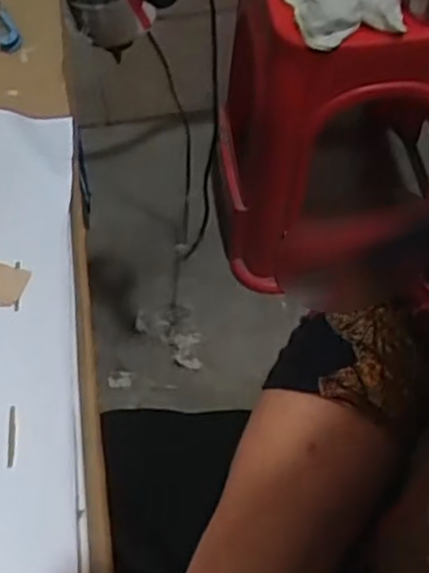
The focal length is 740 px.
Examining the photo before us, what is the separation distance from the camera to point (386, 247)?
1.327m

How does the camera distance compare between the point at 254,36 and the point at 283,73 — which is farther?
the point at 254,36

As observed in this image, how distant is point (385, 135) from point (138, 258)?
0.598 m

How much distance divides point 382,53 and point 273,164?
25.2cm

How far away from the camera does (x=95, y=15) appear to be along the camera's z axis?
73.9cm

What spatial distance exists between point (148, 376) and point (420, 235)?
0.534 m

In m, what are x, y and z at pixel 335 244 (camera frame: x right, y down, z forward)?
(0.212, -0.073, 1.308)

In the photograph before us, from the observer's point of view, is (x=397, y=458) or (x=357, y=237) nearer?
(x=397, y=458)

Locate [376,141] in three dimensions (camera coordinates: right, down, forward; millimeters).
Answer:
(347, -310, 1614)

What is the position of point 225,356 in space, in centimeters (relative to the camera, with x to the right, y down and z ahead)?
(2.0, 12.1, 128.7)

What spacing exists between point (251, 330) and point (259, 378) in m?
0.088

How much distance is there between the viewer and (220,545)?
1.044 feet

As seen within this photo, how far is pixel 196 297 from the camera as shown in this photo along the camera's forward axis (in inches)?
56.13

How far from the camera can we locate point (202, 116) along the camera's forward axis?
67.27 inches

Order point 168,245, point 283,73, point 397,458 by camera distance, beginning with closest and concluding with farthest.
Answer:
1. point 397,458
2. point 283,73
3. point 168,245

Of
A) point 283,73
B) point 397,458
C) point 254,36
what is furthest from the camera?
point 254,36

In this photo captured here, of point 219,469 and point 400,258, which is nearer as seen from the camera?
point 219,469

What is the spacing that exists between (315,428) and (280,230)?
0.932 meters

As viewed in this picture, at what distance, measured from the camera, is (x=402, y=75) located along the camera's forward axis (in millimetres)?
1055

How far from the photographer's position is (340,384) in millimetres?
361

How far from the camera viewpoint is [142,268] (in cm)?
142.5

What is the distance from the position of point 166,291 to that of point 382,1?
0.635 metres

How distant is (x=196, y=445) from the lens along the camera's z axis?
603 millimetres
